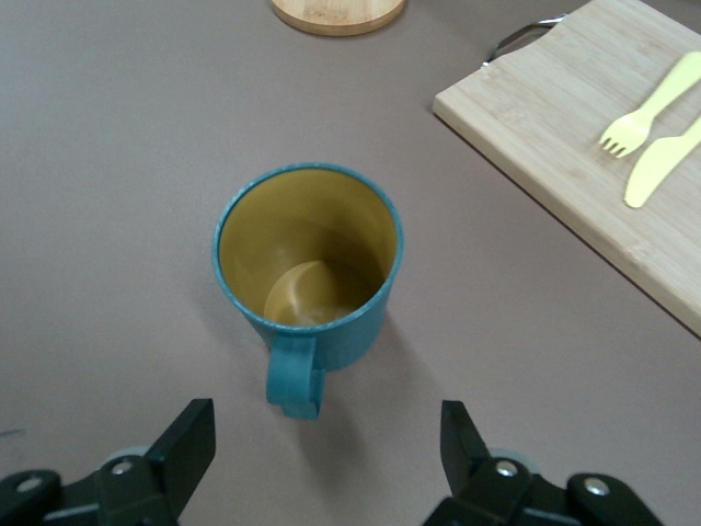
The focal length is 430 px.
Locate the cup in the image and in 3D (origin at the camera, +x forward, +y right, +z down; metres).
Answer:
[306,263], at (0.283, -0.032, -0.003)

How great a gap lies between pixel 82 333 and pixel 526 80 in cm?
37.6

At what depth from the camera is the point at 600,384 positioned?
0.253 metres

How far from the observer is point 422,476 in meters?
0.230

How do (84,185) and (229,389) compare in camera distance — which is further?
(84,185)

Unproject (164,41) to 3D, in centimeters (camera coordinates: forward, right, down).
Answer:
(38.7, -17.4, -20.9)

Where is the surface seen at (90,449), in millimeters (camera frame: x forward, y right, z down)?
(234, -146, 101)

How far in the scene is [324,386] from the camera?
9.86 inches

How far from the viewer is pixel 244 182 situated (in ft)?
1.037

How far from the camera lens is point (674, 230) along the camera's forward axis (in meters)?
0.284

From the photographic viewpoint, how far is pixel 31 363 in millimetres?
255

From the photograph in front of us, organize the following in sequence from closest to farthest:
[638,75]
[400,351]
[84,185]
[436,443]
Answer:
[436,443], [400,351], [84,185], [638,75]

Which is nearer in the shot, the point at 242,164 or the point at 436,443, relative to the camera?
the point at 436,443

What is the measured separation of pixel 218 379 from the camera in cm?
25.2

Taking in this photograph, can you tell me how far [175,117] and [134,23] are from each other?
0.446 ft

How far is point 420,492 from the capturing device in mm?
226

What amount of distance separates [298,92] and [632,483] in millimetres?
356

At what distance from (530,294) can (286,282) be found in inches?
6.32
